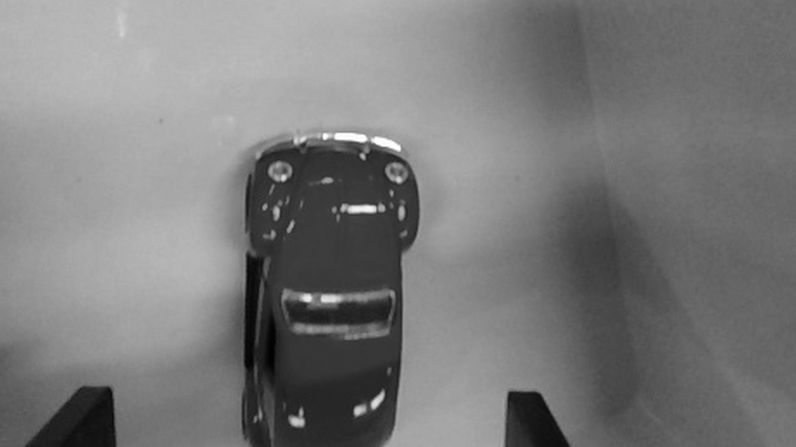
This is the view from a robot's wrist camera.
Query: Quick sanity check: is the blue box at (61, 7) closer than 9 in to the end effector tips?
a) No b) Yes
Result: b
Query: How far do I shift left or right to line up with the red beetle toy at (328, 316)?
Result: Right: 0.1 in
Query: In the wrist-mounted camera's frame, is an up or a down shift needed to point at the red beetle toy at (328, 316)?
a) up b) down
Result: a
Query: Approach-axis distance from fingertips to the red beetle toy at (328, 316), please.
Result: 0.4 in
